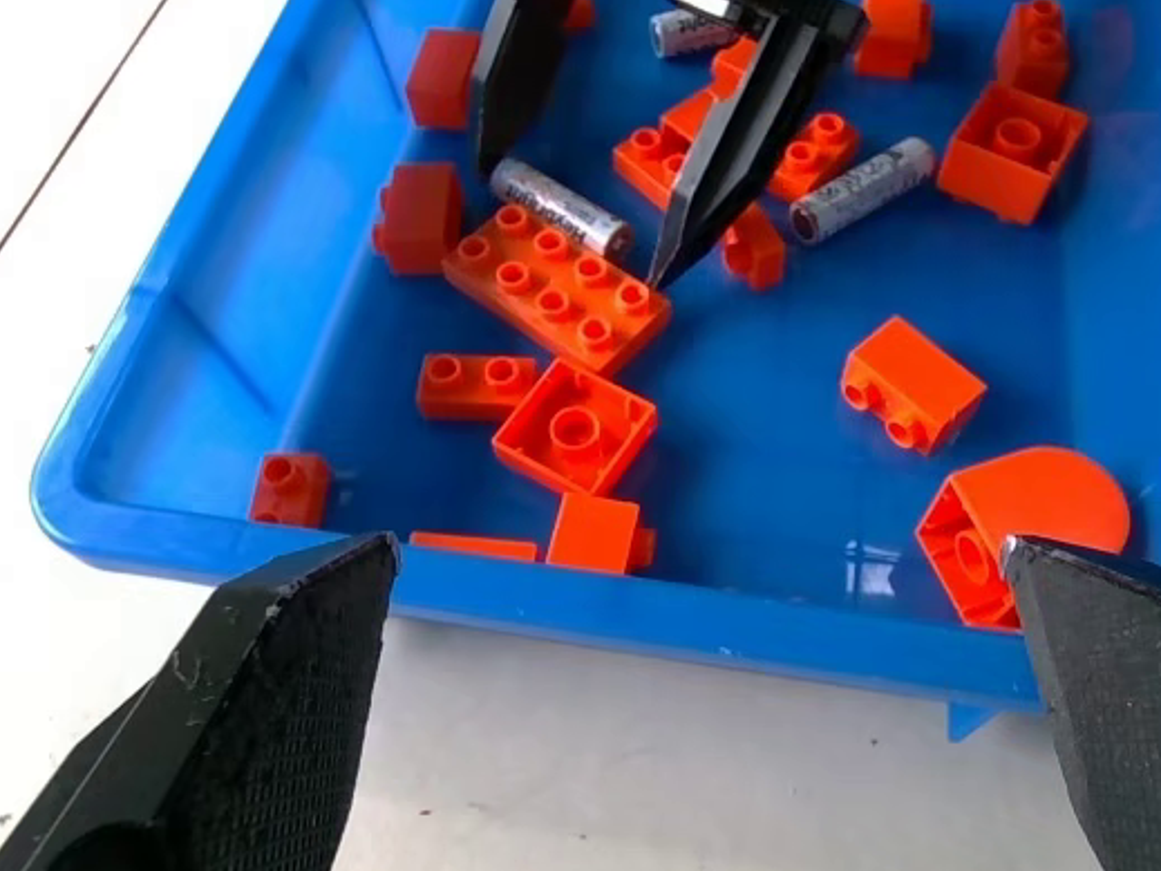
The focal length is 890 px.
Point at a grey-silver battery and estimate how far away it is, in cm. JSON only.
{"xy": [878, 180], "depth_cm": 24.1}
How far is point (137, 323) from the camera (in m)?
0.174
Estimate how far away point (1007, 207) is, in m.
0.243
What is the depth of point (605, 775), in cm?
18.8
